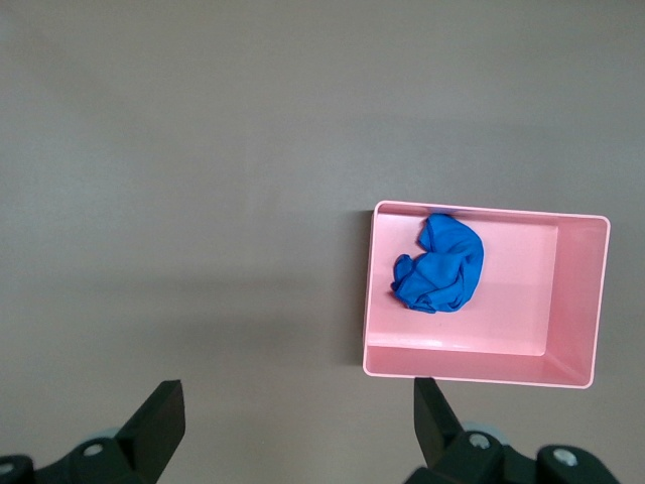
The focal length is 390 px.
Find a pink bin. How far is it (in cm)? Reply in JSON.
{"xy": [579, 304], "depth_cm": 57.3}
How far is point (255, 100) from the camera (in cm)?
61.3
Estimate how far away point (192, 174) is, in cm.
62.1
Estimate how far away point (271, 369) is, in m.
0.642
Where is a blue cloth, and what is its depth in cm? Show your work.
Position in the image: (439, 263)
Edges: (411, 309), (471, 228)
Size in the image = √((471 - 411)² + (309 - 228)²) = 101 px
True size ≈ 15.4 cm
Distance = focal length × true size / size in the image = 390 × 15.4 / 101 = 59.5 cm
